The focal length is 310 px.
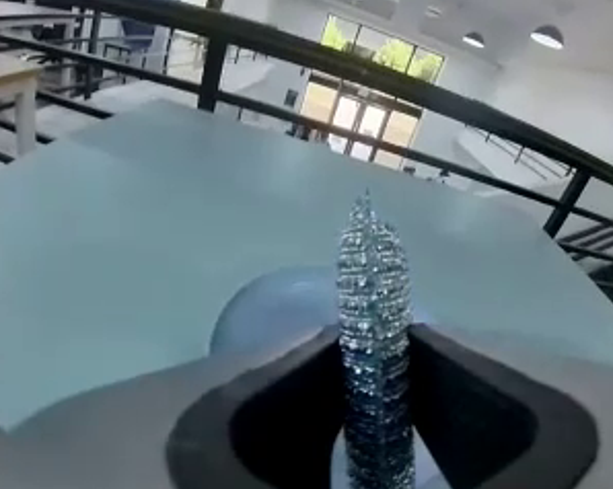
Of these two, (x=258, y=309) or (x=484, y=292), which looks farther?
(x=484, y=292)

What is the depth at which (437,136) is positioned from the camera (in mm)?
5565

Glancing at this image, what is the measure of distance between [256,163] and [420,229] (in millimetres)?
370

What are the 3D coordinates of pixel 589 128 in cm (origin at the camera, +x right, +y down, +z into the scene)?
(470.7, -177.6, 364.6)

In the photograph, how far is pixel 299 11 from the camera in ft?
17.231

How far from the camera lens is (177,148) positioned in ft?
1.972

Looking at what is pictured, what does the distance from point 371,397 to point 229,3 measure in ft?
18.812

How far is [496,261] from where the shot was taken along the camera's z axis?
1.895 ft

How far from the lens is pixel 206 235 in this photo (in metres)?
0.435

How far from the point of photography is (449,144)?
5569 millimetres

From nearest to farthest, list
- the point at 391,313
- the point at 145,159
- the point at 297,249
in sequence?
the point at 391,313, the point at 297,249, the point at 145,159

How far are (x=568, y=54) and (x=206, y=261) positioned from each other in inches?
256.02

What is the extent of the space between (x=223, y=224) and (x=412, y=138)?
6.092 m

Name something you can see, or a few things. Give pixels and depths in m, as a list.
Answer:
- scrubber (373, 344): 0.101 m
- plate (270, 313): 0.343 m

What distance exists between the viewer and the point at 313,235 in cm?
50.4

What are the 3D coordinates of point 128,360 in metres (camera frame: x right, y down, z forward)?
(-0.160, 0.107, 0.273)

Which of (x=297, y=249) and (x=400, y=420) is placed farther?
(x=297, y=249)

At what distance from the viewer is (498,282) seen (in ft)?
1.708
